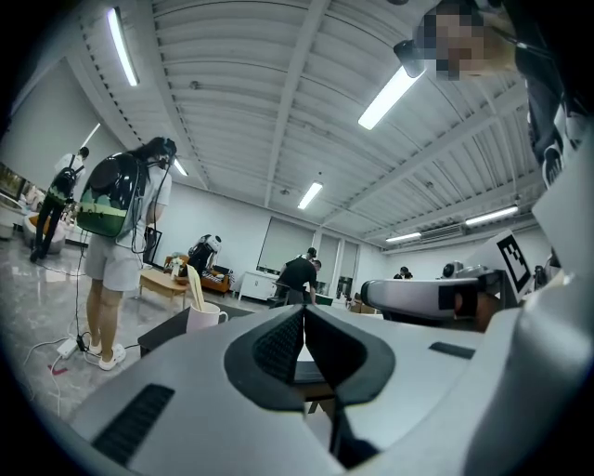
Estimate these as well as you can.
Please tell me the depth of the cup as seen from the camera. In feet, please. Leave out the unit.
1.0
